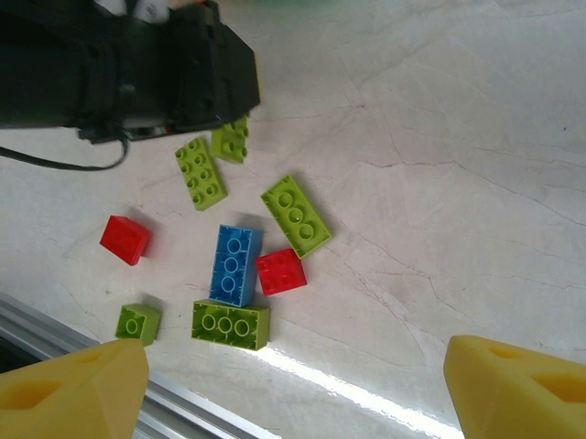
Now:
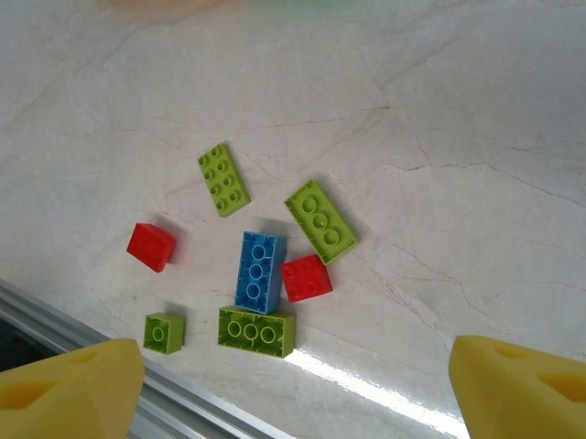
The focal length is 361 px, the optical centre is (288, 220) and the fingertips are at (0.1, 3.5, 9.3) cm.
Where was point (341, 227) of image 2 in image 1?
[316, 222]
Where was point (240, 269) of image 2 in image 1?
[215, 262]
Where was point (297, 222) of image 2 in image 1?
[273, 216]
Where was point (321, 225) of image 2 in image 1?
[297, 219]
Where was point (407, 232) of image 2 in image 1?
[380, 228]
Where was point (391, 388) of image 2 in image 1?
[362, 379]
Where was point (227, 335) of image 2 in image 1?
[201, 328]
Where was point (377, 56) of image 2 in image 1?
[354, 55]
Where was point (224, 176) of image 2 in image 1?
[201, 169]
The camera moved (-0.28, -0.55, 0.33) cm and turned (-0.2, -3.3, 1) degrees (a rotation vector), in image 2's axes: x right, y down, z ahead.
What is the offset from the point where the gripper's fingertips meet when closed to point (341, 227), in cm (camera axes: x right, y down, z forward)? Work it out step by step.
Match in image 1: (316, 222)
Lens distortion: small
Corrected for the turn = (316, 222) rotated by (0.2, 3.3, -1) degrees = (337, 220)
Shift in y = 220 - 227 = -7 px, too small to triangulate
Depth ≈ 28.1 cm
Right of the camera = (x - centre x) * depth / focal length = (341 - 288) * 28.1 / 361 = 4.1 cm
Down from the camera = (y - centre y) * depth / focal length = (227 - 220) * 28.1 / 361 = 0.5 cm
Offset = (right, down, depth) - fingertips = (4.1, 0.5, 28.1) - (0.1, 3.5, 9.3) = (4.0, -3.0, 18.8) cm
Between the fingers? no
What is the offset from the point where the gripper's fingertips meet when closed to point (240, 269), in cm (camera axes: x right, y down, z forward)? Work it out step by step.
Match in image 1: (215, 262)
Lens distortion: small
Corrected for the turn = (215, 262) rotated by (0.2, 3.3, -1) degrees = (237, 261)
Shift in y = 261 - 269 = -8 px, too small to triangulate
Depth ≈ 30.1 cm
Right of the camera = (x - centre x) * depth / focal length = (240 - 288) * 30.1 / 361 = -4.0 cm
Down from the camera = (y - centre y) * depth / focal length = (269 - 220) * 30.1 / 361 = 4.1 cm
Offset = (right, down, depth) - fingertips = (-4.0, 4.1, 30.1) - (0.1, 3.5, 9.3) = (-4.1, 0.6, 20.8) cm
Between the fingers? no
